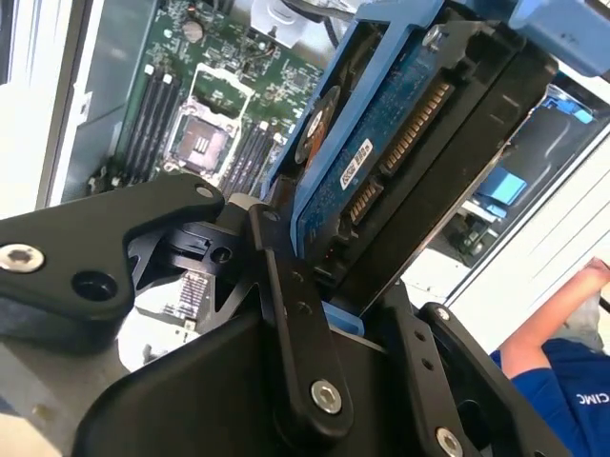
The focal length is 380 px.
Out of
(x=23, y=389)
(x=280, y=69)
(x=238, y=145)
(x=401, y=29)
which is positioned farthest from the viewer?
(x=238, y=145)

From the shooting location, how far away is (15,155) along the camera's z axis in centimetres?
48.9

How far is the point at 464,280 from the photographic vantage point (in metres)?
0.39

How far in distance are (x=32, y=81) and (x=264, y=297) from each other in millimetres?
519

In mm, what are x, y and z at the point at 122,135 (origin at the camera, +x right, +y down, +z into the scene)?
(-223, -117, 455)

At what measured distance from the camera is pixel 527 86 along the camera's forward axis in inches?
3.04

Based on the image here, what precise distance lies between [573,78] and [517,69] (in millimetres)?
295

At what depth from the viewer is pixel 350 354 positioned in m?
0.09

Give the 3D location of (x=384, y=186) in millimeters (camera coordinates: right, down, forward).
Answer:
(20, -11, 94)

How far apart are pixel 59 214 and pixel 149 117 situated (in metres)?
0.42

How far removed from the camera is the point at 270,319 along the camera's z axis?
0.08m

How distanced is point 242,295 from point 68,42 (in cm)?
28.3

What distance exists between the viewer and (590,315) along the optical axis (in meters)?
1.00

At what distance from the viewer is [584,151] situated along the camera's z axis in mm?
327

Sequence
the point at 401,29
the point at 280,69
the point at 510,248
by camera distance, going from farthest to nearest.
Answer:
the point at 280,69 > the point at 510,248 > the point at 401,29

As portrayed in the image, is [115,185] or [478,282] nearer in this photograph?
[478,282]

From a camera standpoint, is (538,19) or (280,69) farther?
(280,69)

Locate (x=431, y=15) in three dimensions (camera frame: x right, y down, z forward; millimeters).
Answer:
(32, -55, 96)

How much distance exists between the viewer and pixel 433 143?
8.6 cm

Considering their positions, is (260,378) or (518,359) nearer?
(260,378)

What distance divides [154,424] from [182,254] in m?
0.05

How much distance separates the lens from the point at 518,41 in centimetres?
7.5

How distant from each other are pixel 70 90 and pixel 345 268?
11.62 inches
